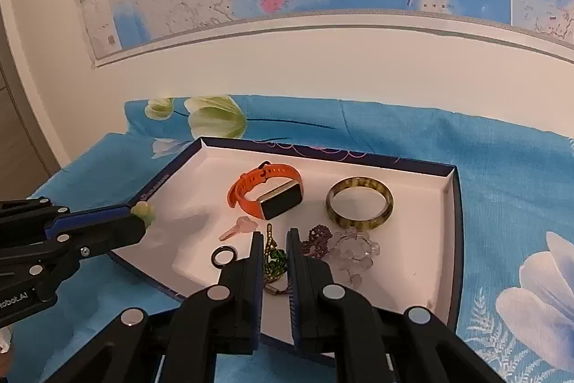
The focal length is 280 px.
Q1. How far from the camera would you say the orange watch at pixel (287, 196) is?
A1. 24.8 cm

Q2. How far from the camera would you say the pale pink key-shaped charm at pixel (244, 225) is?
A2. 24.8 cm

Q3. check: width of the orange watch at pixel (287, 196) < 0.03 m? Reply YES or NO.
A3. NO

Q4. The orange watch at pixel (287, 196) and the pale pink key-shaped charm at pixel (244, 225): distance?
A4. 4.7 cm

